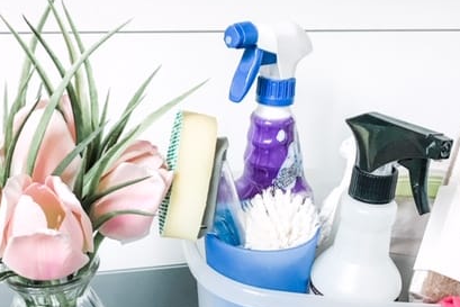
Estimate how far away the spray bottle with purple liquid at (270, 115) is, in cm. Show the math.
Edge pixels: (266, 24), (279, 188)
Real size across the view ≈ 13.8 cm
Size in pixels = √((279 − 266)² + (188 − 24)²) = 165 px
Focal length ≈ 690 px
Distance from the camera = focal length × real size / size in pixels = 690 × 13.8 / 165 = 57.7 cm
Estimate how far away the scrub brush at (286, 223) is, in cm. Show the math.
Edge pixels: (244, 220), (320, 220)
Real size across the view ≈ 6.3 cm
Size in pixels = 320 − 244 = 76 px
Distance from the camera = focal length × real size / size in pixels = 690 × 6.3 / 76 = 57.2 cm
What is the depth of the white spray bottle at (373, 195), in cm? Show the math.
Edge pixels: (401, 120), (357, 301)
Real size across the view ≈ 14.6 cm
Size in pixels = √((401 − 357)² + (301 − 120)²) = 186 px
Distance from the camera = focal length × real size / size in pixels = 690 × 14.6 / 186 = 54.2 cm
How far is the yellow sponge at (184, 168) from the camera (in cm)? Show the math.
Edge pixels: (196, 112), (177, 238)
Real size across the view ≈ 9.5 cm
Size in pixels = √((196 − 177)² + (238 − 112)²) = 127 px
Distance from the camera = focal length × real size / size in pixels = 690 × 9.5 / 127 = 51.6 cm
